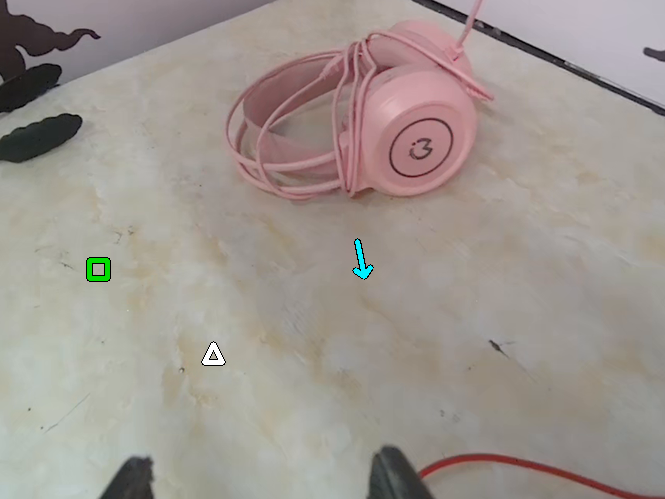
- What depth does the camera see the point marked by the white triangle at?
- about 36.2cm
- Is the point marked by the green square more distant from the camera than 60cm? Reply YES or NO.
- NO
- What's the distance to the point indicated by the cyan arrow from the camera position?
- about 40.1cm
